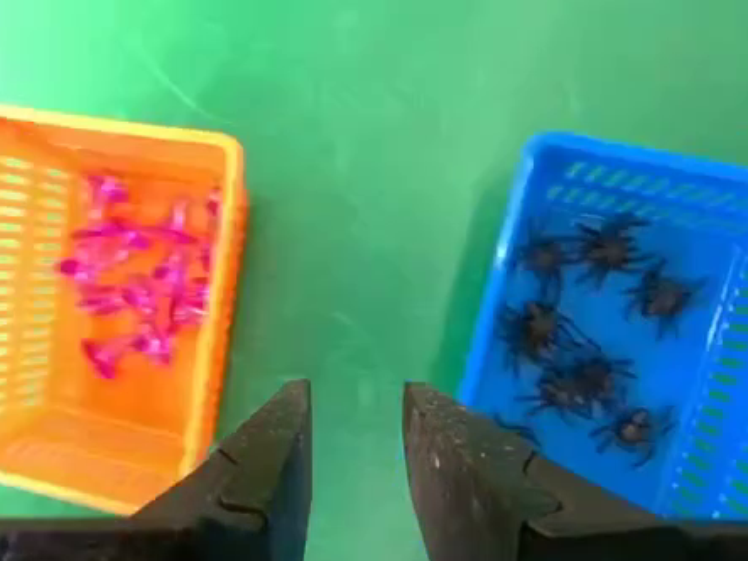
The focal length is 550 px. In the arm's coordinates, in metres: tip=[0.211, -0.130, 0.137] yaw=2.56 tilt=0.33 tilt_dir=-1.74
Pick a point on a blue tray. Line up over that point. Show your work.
Blue tray: at (642, 321)
Spot straight below the gripper: (374, 334)
Gap right in the image ≈ 0.112 m
Gap up in the image ≈ 0.008 m
Image right, in the arm's axes = (cos(yaw), sin(yaw)) = (cos(2.56), sin(2.56)) = (-0.836, 0.549)
Image up, in the arm's axes = (-sin(yaw), cos(yaw)) = (-0.549, -0.836)
Move = gap right × image right + gap up × image up = 0.112 × (-0.836, 0.549) + 0.008 × (-0.549, -0.836) = (-0.098, 0.055) m
Target = tip + move = (0.211, -0.130) + (-0.098, 0.055) = (0.113, -0.075) m
Length of the move = √((-0.098)² + 0.055²) = 0.112 m
Already lined up (within 0.02 m)? 0.112 ≥ 0.02, so no
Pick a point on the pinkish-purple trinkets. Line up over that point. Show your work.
Pinkish-purple trinkets: at (137, 279)
Spot straight below the gripper: (374, 334)
Gap right in the image ≈ -0.115 m
Gap up in the image ≈ 0.025 m
Image right, in the arm's axes = (cos(yaw), sin(yaw)) = (cos(2.56), sin(2.56)) = (-0.836, 0.549)
Image up, in the arm's axes = (-sin(yaw), cos(yaw)) = (-0.549, -0.836)
Move = gap right × image right + gap up × image up = -0.115 × (-0.836, 0.549) + 0.025 × (-0.549, -0.836) = (0.082, -0.084) m
Target = tip + move = (0.211, -0.130) + (0.082, -0.084) = (0.293, -0.214) m
Length of the move = √(0.082² + (-0.084)²) = 0.117 m
Already lined up (within 0.02 m)? 0.117 ≥ 0.02, so no
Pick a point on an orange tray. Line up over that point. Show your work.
Orange tray: at (93, 305)
Spot straight below the gripper: (374, 334)
Gap right in the image ≈ -0.137 m
Gap up in the image ≈ 0.013 m
Image right, in the arm's axes = (cos(yaw), sin(yaw)) = (cos(2.56), sin(2.56)) = (-0.836, 0.549)
Image up, in the arm's axes = (-sin(yaw), cos(yaw)) = (-0.549, -0.836)
Move = gap right × image right + gap up × image up = -0.137 × (-0.836, 0.549) + 0.013 × (-0.549, -0.836) = (0.107, -0.086) m
Target = tip + move = (0.211, -0.130) + (0.107, -0.086) = (0.318, -0.216) m
Length of the move = √(0.107² + (-0.086)²) = 0.137 m
Already lined up (within 0.02 m)? 0.137 ≥ 0.02, so no
